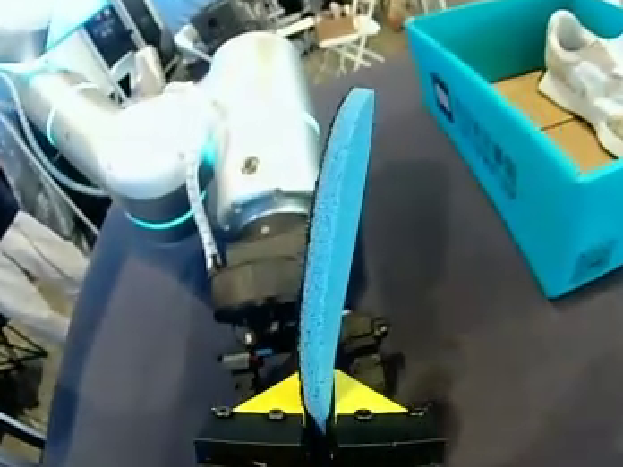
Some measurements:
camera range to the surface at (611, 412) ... 197 mm
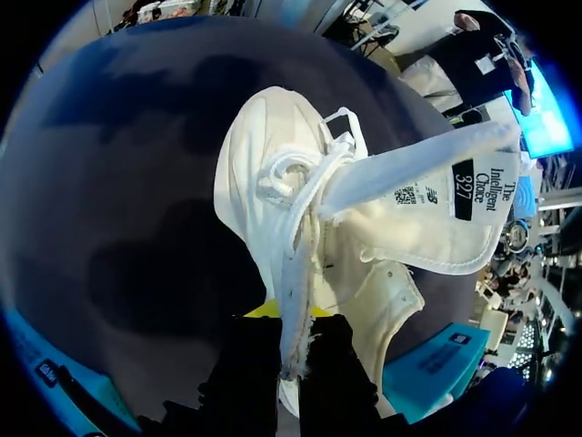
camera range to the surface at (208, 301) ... 173 mm
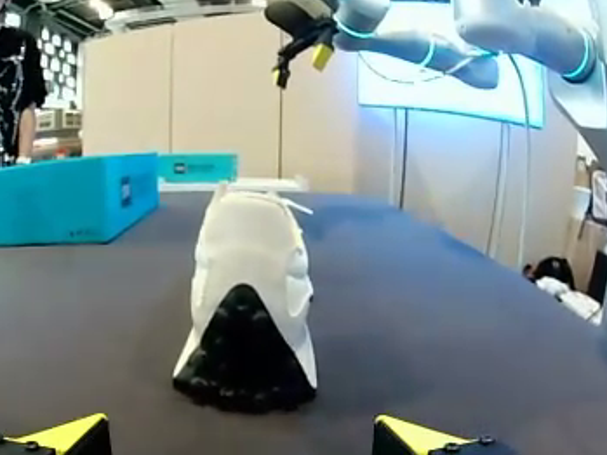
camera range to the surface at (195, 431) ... 173 mm
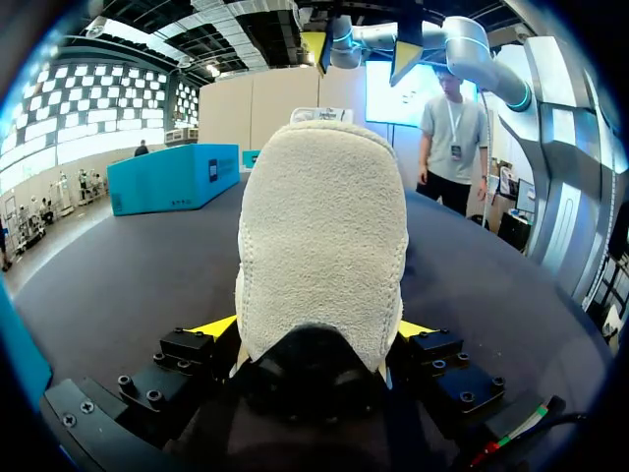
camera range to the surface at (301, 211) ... 68 mm
